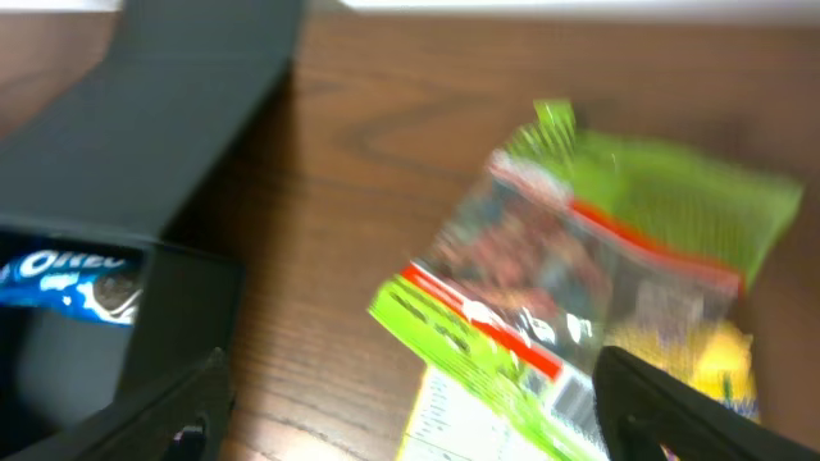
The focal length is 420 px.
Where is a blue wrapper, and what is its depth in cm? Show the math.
Location: (81, 283)
Opposite edges: (66, 313), (74, 252)
Apparent span = sqrt((74 - 66)^2 + (313 - 252)^2) = 62 px
True span: about 4.2 cm
Distance from the camera = focal length * true span / apparent span = 420 * 4.2 / 62 = 28.5 cm
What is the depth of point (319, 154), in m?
0.300
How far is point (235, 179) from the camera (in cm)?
31.4
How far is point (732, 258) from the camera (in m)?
0.182
